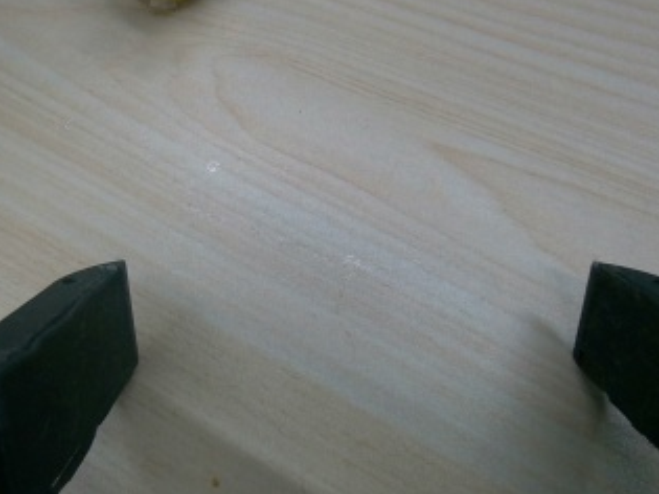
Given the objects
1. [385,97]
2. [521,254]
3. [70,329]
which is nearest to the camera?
[70,329]

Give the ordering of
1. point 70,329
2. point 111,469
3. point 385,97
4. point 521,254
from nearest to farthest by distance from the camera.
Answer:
point 70,329, point 111,469, point 521,254, point 385,97

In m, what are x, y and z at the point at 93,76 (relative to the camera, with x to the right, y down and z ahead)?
(-0.071, -0.051, 0.134)

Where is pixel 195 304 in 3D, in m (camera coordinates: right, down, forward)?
(-0.030, 0.013, 0.102)

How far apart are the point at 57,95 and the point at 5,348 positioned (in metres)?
0.104

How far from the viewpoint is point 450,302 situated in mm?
105

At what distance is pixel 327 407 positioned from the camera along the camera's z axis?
3.68 inches

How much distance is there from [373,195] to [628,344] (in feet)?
0.207

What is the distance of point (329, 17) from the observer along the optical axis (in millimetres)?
148

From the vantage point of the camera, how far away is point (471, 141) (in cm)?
12.6

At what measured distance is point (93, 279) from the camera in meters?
0.072

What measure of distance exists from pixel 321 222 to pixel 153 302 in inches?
1.72

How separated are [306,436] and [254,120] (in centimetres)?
8.4

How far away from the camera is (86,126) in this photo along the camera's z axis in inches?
4.91

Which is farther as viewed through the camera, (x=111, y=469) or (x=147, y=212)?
(x=147, y=212)

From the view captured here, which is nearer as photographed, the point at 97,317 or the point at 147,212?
the point at 97,317

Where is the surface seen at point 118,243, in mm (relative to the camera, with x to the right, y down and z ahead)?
(-51, -1, 109)

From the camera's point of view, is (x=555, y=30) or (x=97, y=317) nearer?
(x=97, y=317)

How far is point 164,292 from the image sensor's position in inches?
4.08

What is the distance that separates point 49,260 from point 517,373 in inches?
4.34

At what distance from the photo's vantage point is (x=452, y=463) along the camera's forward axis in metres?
0.090

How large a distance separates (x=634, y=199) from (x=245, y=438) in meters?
0.111

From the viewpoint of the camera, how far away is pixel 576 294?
0.107 metres
